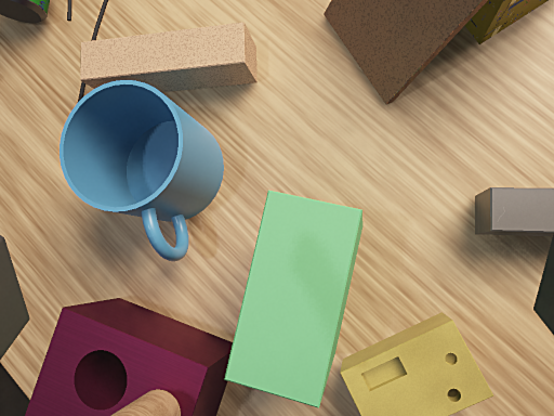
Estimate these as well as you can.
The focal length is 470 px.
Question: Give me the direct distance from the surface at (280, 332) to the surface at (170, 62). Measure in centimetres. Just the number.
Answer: 23.5

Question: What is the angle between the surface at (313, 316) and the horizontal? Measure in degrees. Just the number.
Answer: 0

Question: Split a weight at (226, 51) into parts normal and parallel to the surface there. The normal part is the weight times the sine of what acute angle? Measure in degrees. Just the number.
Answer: 90

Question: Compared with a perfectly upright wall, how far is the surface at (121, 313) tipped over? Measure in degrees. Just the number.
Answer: 0

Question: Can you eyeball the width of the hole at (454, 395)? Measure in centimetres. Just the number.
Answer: 0.8

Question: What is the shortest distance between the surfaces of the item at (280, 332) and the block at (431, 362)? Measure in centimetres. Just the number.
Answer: 0.7

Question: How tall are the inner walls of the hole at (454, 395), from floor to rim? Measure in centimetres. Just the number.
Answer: 1.1

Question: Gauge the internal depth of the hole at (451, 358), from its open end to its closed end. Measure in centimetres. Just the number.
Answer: 0.5

